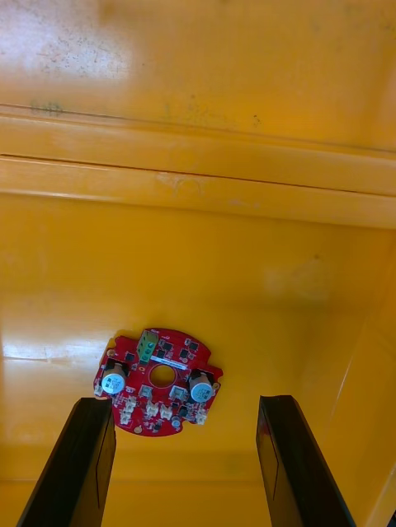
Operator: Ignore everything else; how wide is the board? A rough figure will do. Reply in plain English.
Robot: The physical width of the board comes out to 9 centimetres.
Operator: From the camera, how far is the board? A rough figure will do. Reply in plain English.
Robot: The distance between the lens and the board is 25 centimetres.
